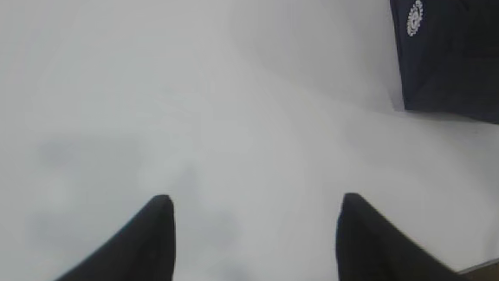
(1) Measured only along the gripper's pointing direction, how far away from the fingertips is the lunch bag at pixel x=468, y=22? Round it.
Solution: 10 in
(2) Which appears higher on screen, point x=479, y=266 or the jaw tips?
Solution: The jaw tips
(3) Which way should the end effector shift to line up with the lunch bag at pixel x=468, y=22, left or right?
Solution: Right
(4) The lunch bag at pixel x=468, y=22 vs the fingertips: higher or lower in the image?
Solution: Higher
